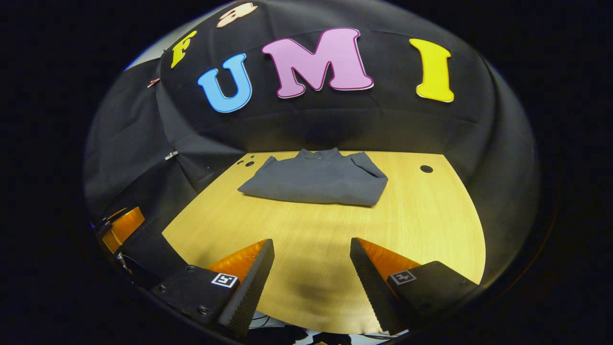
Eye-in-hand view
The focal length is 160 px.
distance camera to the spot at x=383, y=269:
80 millimetres
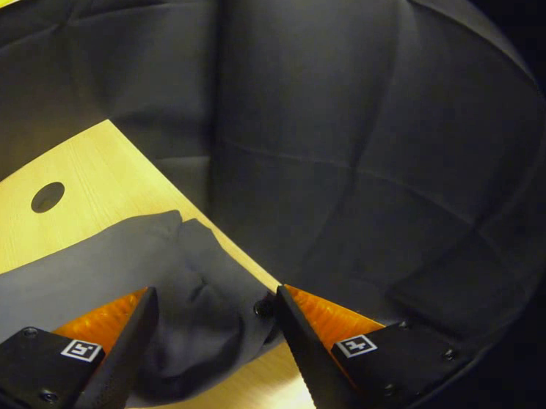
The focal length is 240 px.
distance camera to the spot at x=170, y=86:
319 millimetres
